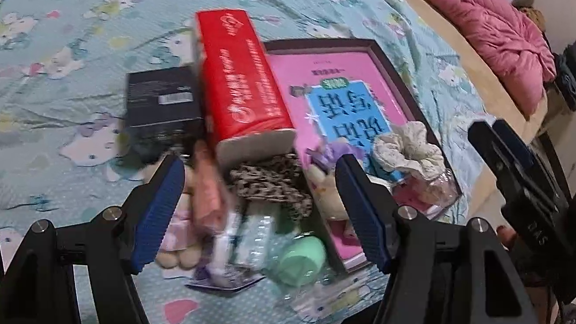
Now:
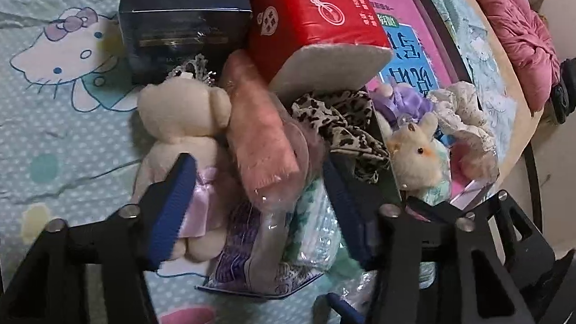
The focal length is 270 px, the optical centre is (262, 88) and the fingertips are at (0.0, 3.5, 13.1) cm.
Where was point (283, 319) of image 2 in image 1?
[246, 311]
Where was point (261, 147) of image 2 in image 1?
[203, 198]
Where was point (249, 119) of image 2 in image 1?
[200, 183]
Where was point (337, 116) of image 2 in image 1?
[263, 175]
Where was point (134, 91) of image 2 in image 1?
[141, 168]
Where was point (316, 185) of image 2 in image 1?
[248, 218]
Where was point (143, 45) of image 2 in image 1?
[143, 141]
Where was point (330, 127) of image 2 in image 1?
[251, 183]
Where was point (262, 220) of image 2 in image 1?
[214, 240]
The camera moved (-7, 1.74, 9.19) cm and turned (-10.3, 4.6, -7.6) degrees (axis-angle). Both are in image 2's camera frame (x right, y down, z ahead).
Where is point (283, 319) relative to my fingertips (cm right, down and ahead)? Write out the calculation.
Match in image 1: (246, 311)
Lens distortion: too large to triangulate
Depth ≈ 12.9 cm
Right of the camera ≈ 1.4 cm
Down from the camera ≈ 15.2 cm
From the fingertips = (right, down, depth) - fingertips = (1.4, 15.2, 12.9) - (0.0, 3.5, 13.1) = (1.4, 11.7, -0.2) cm
Between the fingers? no
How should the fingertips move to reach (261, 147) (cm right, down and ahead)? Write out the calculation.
Match in image 1: (203, 198)
Lens distortion: too large to triangulate
Depth ≈ 10.9 cm
Right of the camera = (x - centre x) · depth / focal length = (261 - 262) · 10.9 / 270 = 0.0 cm
Down from the camera = (y - centre y) · depth / focal length = (147 - 88) · 10.9 / 270 = 2.4 cm
From the fingertips = (right, down, depth) - fingertips = (0.0, 2.4, 10.9) - (0.0, 3.5, 13.1) = (0.0, -1.1, -2.2) cm
Between the fingers? maybe
